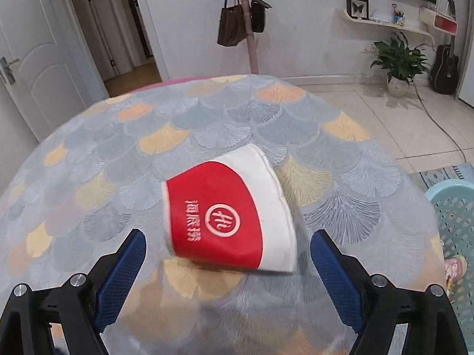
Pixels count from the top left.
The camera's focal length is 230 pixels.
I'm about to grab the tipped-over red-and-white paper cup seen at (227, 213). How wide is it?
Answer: 2.8 inches.
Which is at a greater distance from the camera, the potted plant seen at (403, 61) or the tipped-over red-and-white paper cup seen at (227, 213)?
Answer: The potted plant.
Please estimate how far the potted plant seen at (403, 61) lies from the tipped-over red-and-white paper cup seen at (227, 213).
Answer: 73.5 inches.
